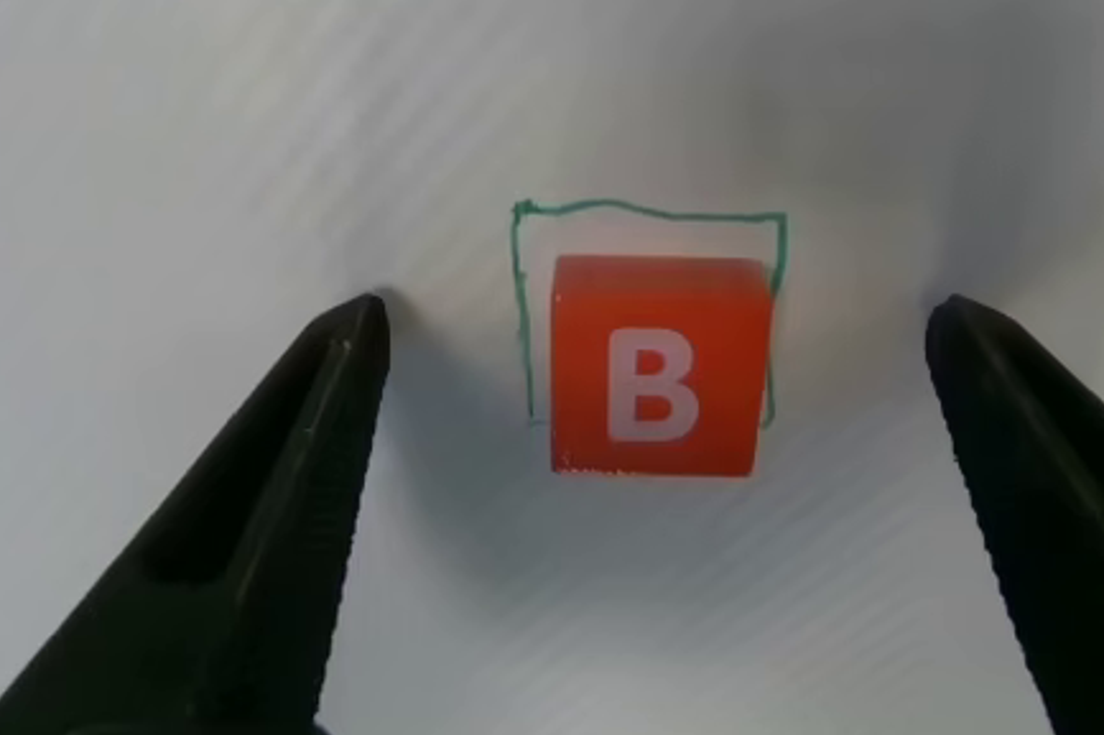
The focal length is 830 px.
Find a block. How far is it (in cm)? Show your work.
Location: (661, 320)
Opposite edges: (553, 363), (767, 367)
Size in the image = √((767 − 553)² + (367 − 363)²) = 214 px
Physical size ≈ 3.0 cm
Depth = focal length × physical size ÷ size in the image = 830 × 3.0 ÷ 214 = 11.6 cm
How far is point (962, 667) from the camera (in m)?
0.158
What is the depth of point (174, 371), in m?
0.131
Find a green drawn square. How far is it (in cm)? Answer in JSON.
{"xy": [526, 207], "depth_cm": 12.0}
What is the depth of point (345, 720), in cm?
16.4
